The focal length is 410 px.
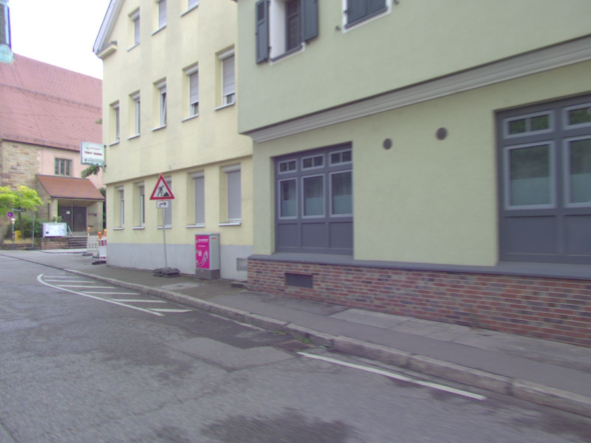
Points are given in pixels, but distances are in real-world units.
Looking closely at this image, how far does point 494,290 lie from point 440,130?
2.34 m

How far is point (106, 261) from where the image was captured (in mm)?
17379

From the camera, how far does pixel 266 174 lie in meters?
8.96

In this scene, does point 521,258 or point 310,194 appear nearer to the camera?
point 521,258

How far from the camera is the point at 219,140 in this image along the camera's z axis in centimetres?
1094

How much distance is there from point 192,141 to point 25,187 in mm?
32366

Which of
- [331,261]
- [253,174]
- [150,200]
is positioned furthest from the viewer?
[150,200]

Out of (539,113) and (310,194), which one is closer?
(539,113)

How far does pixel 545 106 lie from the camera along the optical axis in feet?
17.6

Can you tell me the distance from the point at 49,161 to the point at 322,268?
38.8m

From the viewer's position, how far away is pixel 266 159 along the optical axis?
8.92 m

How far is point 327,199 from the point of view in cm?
787

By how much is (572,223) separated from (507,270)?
926 mm

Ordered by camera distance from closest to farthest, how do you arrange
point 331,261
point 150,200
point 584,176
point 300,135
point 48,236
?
point 584,176, point 331,261, point 300,135, point 150,200, point 48,236

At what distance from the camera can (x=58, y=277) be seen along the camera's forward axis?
1360 centimetres

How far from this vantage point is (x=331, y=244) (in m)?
7.81

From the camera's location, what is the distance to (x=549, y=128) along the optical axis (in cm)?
537

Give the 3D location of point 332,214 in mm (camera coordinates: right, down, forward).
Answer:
(695, -128, 7773)

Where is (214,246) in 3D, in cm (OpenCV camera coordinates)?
(-216, 66, 1102)

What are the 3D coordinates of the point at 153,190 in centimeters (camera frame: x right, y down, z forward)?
(-410, -86, 1187)

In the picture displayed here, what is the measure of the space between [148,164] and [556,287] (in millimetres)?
11700

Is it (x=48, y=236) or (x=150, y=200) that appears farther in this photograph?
(x=48, y=236)

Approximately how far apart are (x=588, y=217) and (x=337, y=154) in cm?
426
